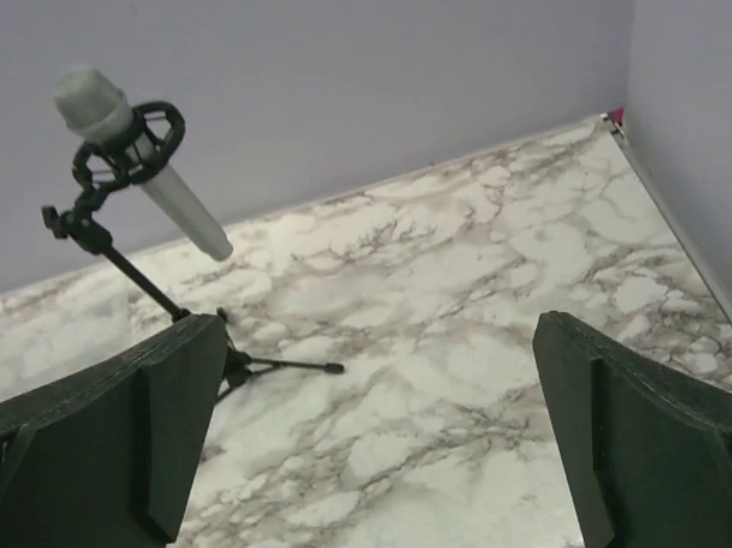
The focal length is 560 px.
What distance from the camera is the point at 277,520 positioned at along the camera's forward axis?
569mm

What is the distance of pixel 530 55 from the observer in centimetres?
66.8

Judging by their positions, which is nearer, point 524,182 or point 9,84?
point 9,84

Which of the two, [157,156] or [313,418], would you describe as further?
[313,418]

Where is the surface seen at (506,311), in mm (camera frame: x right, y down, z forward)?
(160, 43, 626)

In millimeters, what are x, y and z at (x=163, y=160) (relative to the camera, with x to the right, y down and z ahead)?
(-164, -93, 457)

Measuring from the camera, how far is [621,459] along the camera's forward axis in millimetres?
94

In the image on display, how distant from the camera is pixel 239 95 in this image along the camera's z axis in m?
0.664

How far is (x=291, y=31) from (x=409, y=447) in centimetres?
46.4

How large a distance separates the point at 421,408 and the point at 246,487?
0.202 metres

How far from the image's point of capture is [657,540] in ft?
0.267

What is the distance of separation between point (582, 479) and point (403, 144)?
0.679 m

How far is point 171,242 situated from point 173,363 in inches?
30.10

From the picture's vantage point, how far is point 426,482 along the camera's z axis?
54.9 centimetres

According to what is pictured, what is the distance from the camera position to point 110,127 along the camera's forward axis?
43.4 centimetres

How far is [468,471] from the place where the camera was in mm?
543

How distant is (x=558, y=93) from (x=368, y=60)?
0.879 ft

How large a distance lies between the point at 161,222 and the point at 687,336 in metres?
0.690

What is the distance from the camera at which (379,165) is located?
78.1 cm

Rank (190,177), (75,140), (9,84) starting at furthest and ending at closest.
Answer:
(190,177), (75,140), (9,84)

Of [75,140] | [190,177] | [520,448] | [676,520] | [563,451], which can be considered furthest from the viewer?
[190,177]

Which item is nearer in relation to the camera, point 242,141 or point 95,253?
point 95,253

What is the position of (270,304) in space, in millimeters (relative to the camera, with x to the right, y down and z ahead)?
(-122, 39, 724)
